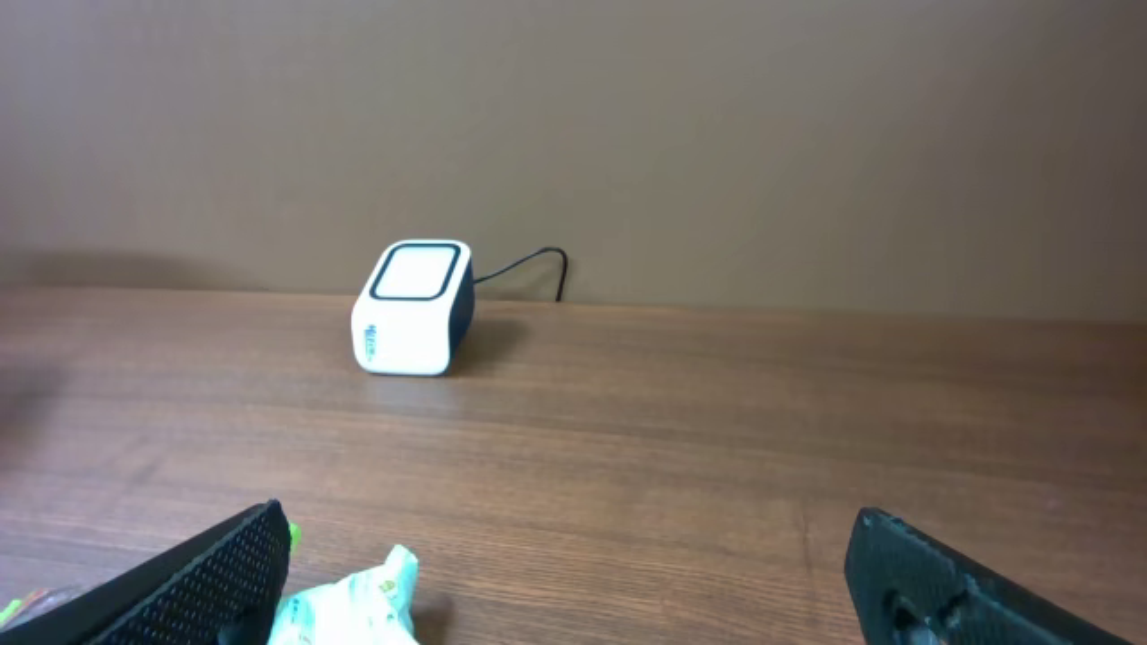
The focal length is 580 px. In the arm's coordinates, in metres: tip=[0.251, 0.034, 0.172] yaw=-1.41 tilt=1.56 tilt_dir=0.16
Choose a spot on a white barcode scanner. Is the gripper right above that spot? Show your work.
White barcode scanner: at (413, 314)
Spot straight below the gripper: below the image
Error right in the image ~ -0.137 m
Error up in the image ~ 0.376 m
Image right, in the arm's axes = (cos(yaw), sin(yaw)) = (cos(-1.41), sin(-1.41)) = (0.160, -0.987)
Image up, in the arm's axes = (-sin(yaw), cos(yaw)) = (0.987, 0.160)
Move = error right * image right + error up * image up = -0.137 * (0.160, -0.987) + 0.376 * (0.987, 0.160) = (0.349, 0.195) m
Target = tip + move = (0.251, 0.034) + (0.349, 0.195) = (0.600, 0.229) m
Length of the move = sqrt(0.349**2 + 0.195**2) = 0.400 m
Lined up (within 0.02 m)? 0.400 >= 0.02, so no
